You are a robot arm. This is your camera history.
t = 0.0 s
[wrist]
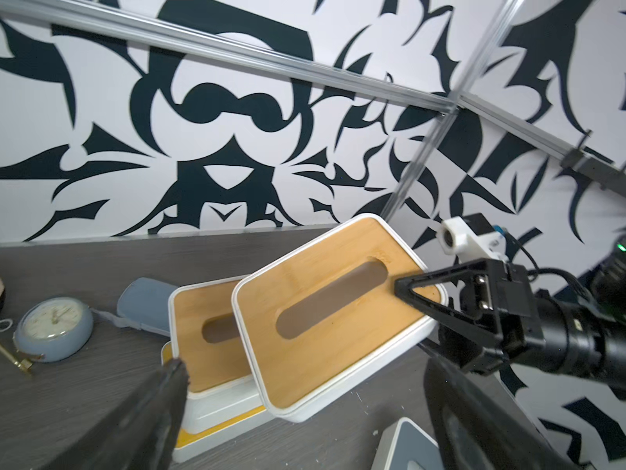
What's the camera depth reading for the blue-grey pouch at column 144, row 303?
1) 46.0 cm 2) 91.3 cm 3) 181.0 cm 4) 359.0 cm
1) 46.0 cm
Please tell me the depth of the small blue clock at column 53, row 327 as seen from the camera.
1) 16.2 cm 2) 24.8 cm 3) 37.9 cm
3) 37.9 cm
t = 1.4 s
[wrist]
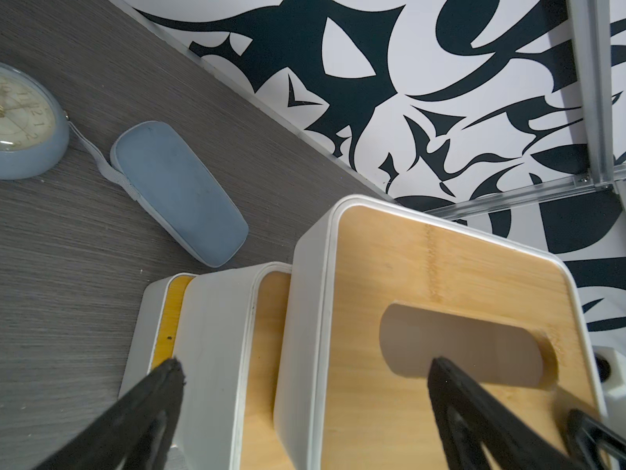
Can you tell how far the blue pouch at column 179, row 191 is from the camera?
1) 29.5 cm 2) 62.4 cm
1) 29.5 cm
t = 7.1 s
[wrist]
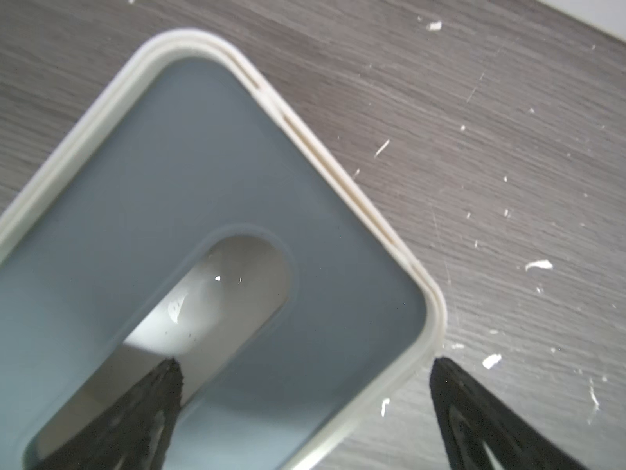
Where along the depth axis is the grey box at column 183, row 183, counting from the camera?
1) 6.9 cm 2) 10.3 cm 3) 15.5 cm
1) 6.9 cm
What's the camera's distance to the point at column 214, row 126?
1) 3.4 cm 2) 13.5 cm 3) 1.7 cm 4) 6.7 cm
4) 6.7 cm
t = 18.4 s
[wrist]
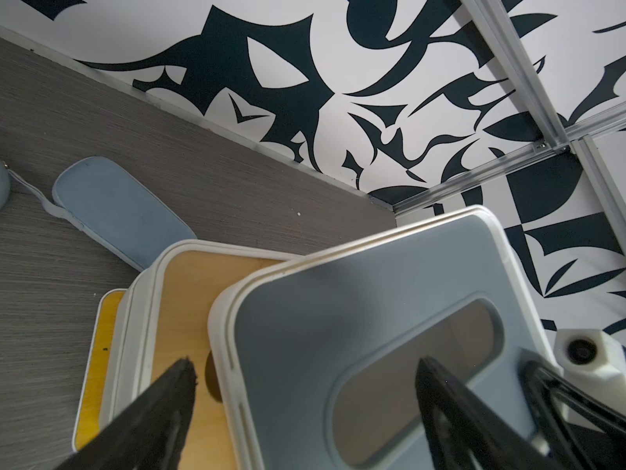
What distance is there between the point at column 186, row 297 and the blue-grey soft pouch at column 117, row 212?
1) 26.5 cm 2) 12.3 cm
1) 26.5 cm
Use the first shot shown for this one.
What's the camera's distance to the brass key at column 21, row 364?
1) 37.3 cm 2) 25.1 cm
1) 37.3 cm
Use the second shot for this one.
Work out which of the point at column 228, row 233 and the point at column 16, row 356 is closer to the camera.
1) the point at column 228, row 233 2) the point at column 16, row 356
2) the point at column 16, row 356
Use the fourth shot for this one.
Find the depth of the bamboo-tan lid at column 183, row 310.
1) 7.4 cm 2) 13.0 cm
2) 13.0 cm
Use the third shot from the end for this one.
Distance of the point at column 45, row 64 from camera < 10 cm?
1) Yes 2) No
2) No
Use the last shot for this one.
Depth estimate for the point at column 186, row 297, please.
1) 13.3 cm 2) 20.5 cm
1) 13.3 cm
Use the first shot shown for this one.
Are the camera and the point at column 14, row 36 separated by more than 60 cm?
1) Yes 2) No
2) No
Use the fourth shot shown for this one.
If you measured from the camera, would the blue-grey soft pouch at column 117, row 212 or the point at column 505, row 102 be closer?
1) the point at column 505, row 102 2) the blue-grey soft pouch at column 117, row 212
2) the blue-grey soft pouch at column 117, row 212
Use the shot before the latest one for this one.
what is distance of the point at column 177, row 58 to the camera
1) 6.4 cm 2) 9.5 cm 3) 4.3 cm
1) 6.4 cm
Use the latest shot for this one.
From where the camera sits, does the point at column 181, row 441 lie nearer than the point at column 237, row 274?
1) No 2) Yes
2) Yes
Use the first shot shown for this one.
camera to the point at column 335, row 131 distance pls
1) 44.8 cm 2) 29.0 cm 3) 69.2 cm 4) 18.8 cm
3) 69.2 cm
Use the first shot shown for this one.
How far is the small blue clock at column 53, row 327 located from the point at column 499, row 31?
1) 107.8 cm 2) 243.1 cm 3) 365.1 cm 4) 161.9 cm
1) 107.8 cm
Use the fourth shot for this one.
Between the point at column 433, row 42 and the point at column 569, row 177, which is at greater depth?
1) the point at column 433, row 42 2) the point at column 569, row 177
2) the point at column 569, row 177
